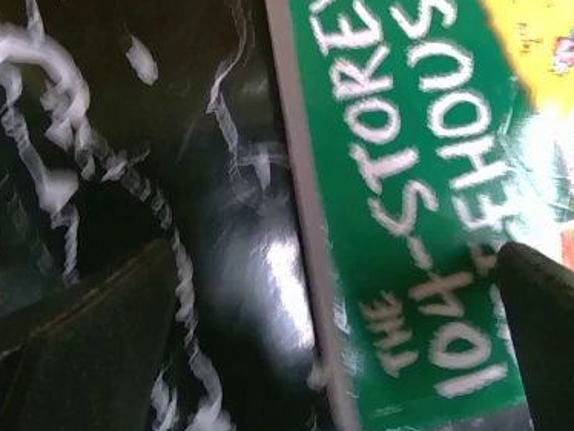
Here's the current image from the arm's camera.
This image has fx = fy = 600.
(1) What distance is there between the point at <528, 241> and the point at <286, 388>?
A) 0.114 m
B) 0.074 m
Solution: B
(2) Compute the depth of the cover at pixel <547, 118> in camera coordinates.
A) 0.150 m
B) 0.085 m
Solution: A
(3) Can you tell how much farther the camera is from the point at <475, 258> than from the point at <71, 430>?
A) 0.047 m
B) 0.086 m
C) 0.158 m
D) 0.287 m
Solution: A
(4) depth of the point at <528, 241>
A) 0.148 m
B) 0.105 m
C) 0.210 m
Solution: A
(5) How far does the camera sit from the point at <286, 388>?
A) 0.086 m
B) 0.160 m
Solution: B
(6) What's the range from the camera to the point at <401, 391>?
A) 0.427 m
B) 0.145 m
C) 0.208 m
D) 0.298 m
Solution: B
(7) the point at <323, 301> further than 0.2 m from cam
A) No
B) Yes
Solution: A
(8) Give me the depth of the point at <250, 206>.
A) 0.316 m
B) 0.083 m
C) 0.162 m
D) 0.619 m
Solution: C
